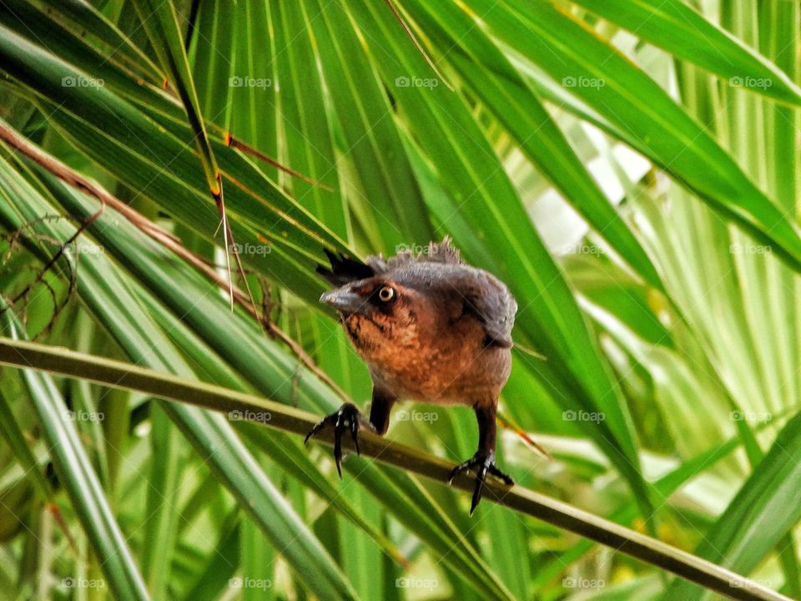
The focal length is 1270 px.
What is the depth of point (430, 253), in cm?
78.0
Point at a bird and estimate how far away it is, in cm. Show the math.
Location: (425, 341)
Edge pixels: (382, 256), (507, 484)
Size in pixels = sqrt((507 - 382)**2 + (484 - 256)**2) = 260 px
Real size ~ 14.5 cm
Distance from the camera = focal length * real size / size in pixels = 1270 * 14.5 / 260 = 70.8 cm
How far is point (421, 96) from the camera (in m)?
0.787
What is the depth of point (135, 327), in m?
0.693
